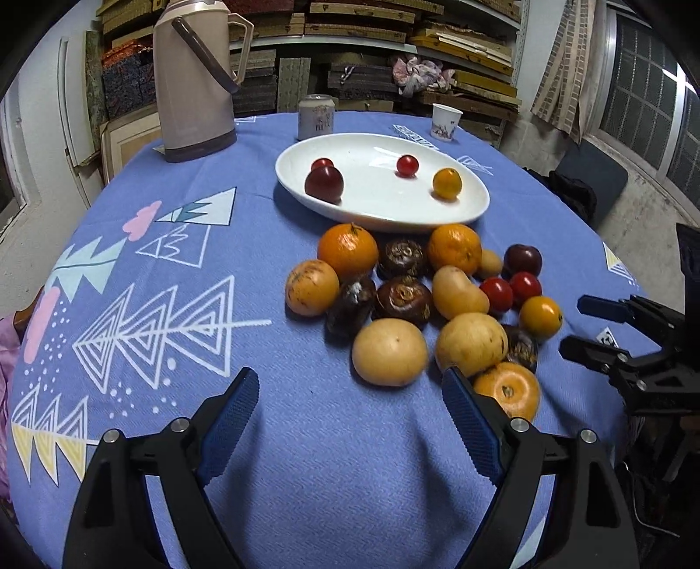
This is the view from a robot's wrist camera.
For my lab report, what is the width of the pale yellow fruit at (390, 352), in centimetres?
Around 4.3 centimetres, I'd say.
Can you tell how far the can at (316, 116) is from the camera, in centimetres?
It's about 38.2 centimetres away.
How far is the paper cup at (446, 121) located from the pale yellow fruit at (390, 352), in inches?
Roughly 23.1 inches.
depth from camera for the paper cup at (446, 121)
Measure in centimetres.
It's roughly 48.9 centimetres from the lens.
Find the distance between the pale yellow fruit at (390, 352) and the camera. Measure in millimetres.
141 millimetres or so.
